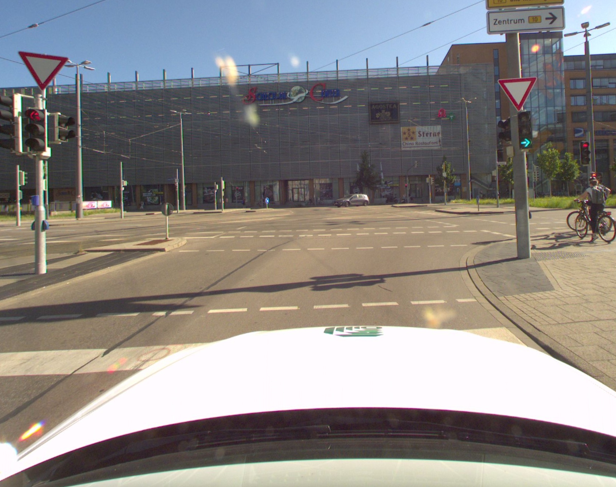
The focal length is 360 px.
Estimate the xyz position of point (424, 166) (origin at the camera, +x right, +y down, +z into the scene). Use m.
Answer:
(20.26, -13.11, 58.96)

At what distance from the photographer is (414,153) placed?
5877 centimetres

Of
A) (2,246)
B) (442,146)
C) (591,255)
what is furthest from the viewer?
(442,146)

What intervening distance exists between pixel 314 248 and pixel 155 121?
6593 centimetres

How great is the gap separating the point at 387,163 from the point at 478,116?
17438 mm

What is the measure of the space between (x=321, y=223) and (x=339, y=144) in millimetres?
46443

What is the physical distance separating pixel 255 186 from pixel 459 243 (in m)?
57.2

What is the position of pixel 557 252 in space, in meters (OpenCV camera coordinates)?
(5.76, 0.22, 7.74)

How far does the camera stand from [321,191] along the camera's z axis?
62971mm

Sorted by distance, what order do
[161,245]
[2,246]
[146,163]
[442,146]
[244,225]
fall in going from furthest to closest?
[146,163] → [442,146] → [244,225] → [2,246] → [161,245]

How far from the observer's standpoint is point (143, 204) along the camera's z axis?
6919 cm

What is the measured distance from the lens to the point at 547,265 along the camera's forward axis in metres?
6.47

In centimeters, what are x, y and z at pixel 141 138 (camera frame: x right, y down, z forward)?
(-2992, -1905, 6646)

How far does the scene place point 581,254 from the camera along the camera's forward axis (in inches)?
284

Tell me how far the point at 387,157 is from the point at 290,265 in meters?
55.8

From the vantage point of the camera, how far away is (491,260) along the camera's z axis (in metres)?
7.46

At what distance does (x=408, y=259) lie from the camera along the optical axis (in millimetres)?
8124

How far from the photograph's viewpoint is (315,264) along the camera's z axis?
7.96 m

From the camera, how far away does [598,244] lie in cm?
825

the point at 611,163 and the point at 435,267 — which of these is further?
the point at 611,163

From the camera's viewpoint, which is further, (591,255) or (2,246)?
(2,246)

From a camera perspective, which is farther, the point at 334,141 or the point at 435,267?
the point at 334,141

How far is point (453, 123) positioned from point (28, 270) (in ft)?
201
